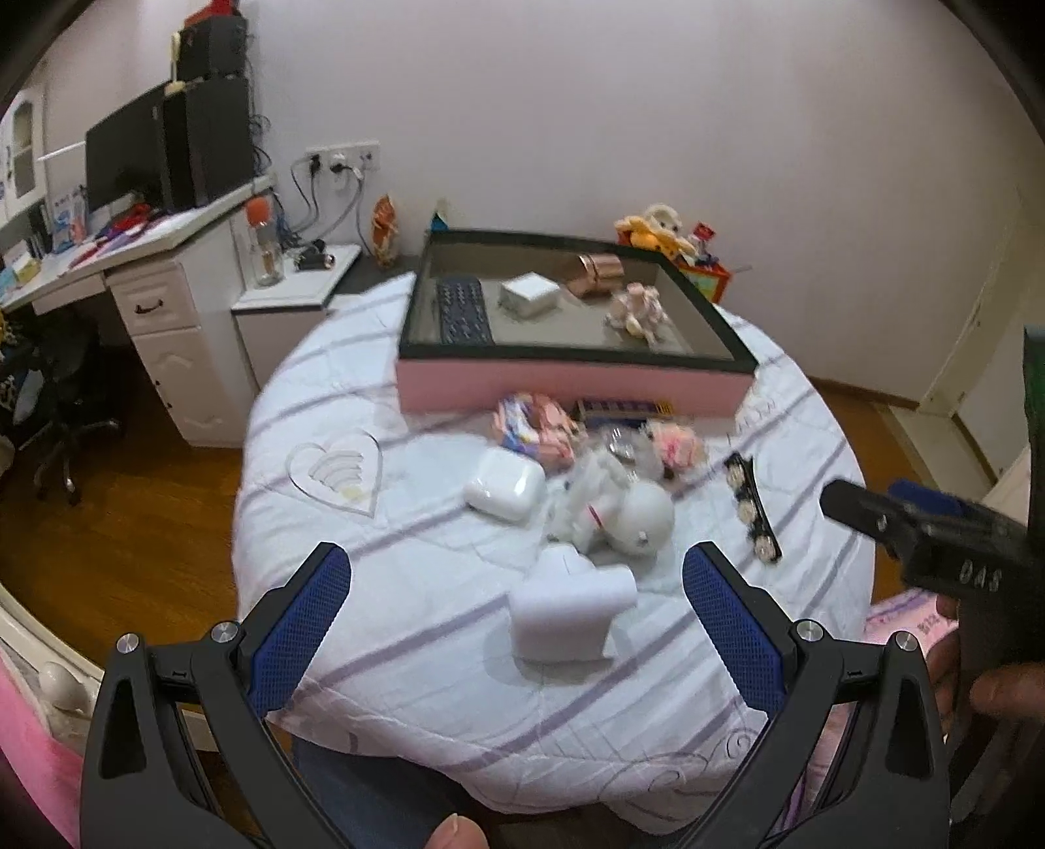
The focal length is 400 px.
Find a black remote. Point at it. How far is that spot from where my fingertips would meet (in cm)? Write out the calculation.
Where the fingertips would meet: at (512, 534), depth ≈ 13.1 cm
Black remote: at (462, 307), depth ≈ 35.6 cm
Ahead = object depth - fingertip depth = 35.6 - 13.1 = 22.5 cm
Right of the fingertips ≈ -4.6 cm
Down from the fingertips ≈ -14.7 cm
Straight-line distance = sqrt(ahead^2 + right^2 + down^2) = sqrt(22.5^2 + (-4.6)^2 + (-14.7)^2) = 27.3 cm
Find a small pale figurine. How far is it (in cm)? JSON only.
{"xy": [637, 311], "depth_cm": 34.6}
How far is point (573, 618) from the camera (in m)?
0.158
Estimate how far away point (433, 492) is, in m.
0.239
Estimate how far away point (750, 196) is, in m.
1.058
